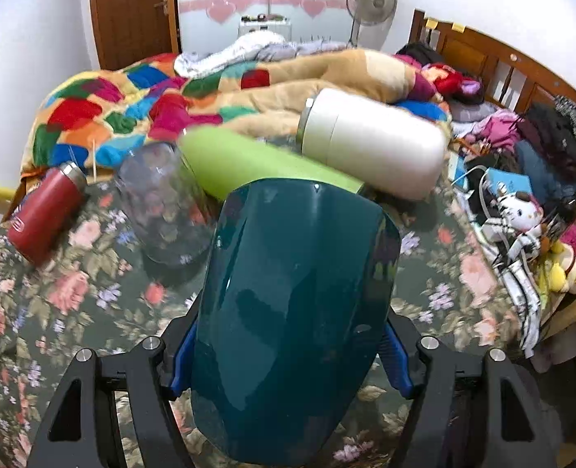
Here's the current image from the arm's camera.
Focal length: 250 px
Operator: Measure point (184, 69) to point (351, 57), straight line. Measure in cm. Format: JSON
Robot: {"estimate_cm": 60.1}
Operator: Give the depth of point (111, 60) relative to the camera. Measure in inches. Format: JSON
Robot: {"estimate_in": 63.5}
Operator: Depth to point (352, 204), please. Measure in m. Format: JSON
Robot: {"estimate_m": 0.067}
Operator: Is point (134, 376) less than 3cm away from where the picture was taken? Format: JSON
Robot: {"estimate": false}
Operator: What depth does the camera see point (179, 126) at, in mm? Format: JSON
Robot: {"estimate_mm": 458}
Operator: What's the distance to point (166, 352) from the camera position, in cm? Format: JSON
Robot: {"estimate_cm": 7.0}
